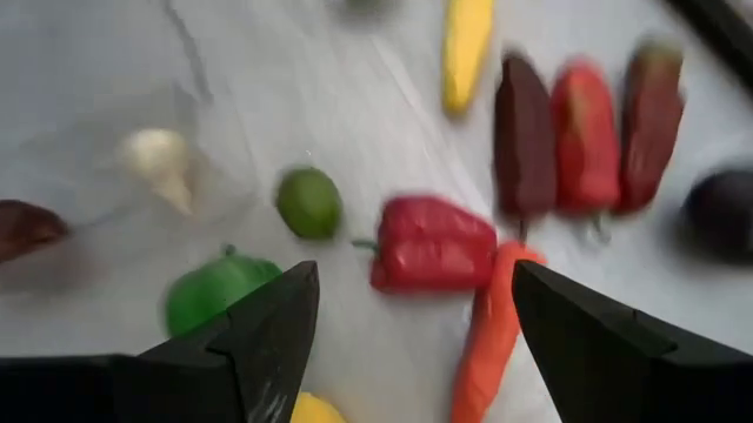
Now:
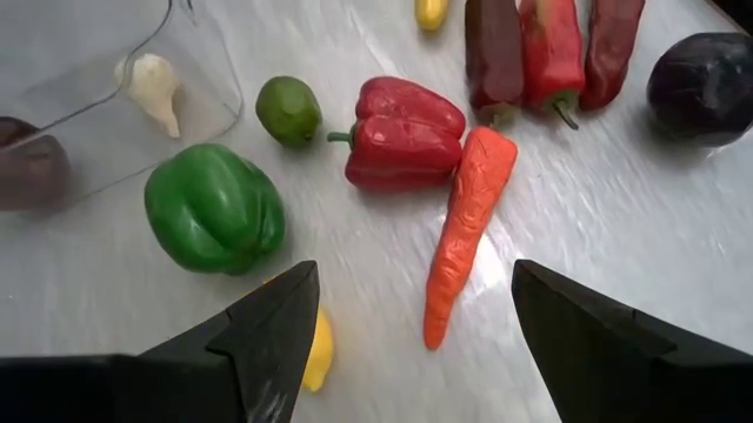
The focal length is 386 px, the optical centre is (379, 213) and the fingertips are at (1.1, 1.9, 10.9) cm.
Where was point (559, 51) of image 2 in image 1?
[595, 163]
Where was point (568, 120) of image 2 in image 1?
[602, 232]
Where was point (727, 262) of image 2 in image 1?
out of view
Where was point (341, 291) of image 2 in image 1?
[358, 385]
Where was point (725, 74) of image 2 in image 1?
out of view
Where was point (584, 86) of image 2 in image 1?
[618, 197]
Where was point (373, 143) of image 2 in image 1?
[403, 270]
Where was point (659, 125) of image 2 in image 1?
[696, 239]
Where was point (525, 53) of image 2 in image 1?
[558, 148]
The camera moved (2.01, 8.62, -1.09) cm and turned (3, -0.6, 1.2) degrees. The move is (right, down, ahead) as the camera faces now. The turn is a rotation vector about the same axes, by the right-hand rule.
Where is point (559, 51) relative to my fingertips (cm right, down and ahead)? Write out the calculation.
In image 1: (595, 163)
Lens distortion: small
Corrected for the turn = (595, 163) rotated by (-3, 0.6, -1.2) degrees = (598, 179)
Parallax in y = 179 - 51 = 128 px
Pixels from centre = 179 - 213 = -34 px
Depth = (focal length * move down - pixels from centre * move ahead) / parallax = (386 * 8.62 - (-34) * (-1.09)) / 128 = (3327.32 - 37.06) / 128 = 3290.26 / 128 = 25.7 cm
Right of the camera: about 12.1 cm
Down from the camera: about -11.0 cm
Offset = (right, down, depth) - fingertips = (12.1, -11.0, 25.7) - (1.1, 1.9, 10.9) = (11.0, -12.9, 14.8) cm
Is that point where the fingertips would close? no
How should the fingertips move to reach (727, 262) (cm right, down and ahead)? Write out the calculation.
In image 1: out of view, so can't triangulate
Estimated depth: about 24.1 cm
Right of the camera: about 22.1 cm
Down from the camera: about 3.1 cm
Offset = (right, down, depth) - fingertips = (22.1, 3.1, 24.1) - (1.1, 1.9, 10.9) = (21.0, 1.2, 13.2) cm
Is that point where the fingertips would close? no
